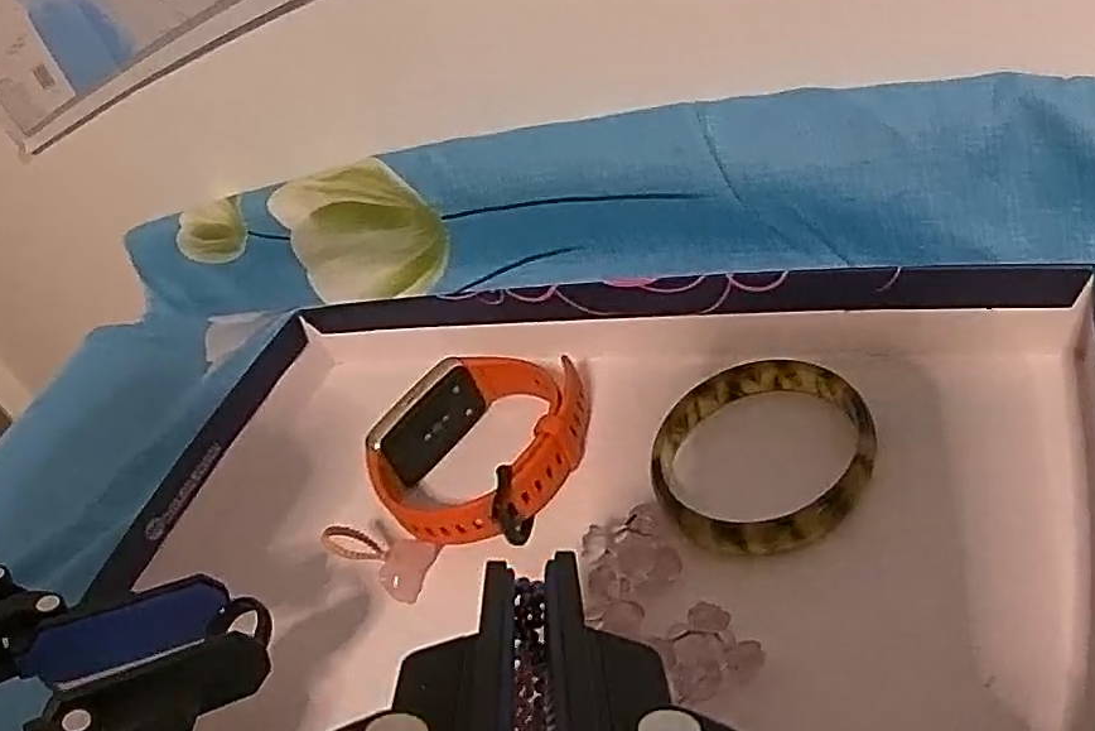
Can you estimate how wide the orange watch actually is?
approximately 6.9 cm

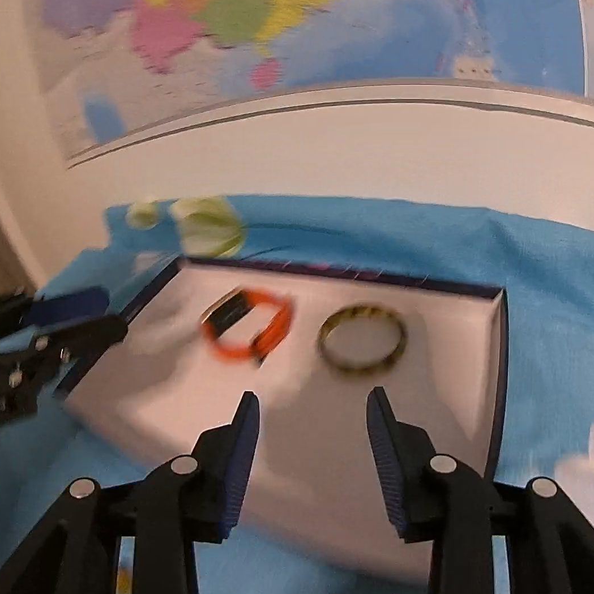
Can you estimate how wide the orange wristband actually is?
approximately 6.7 cm

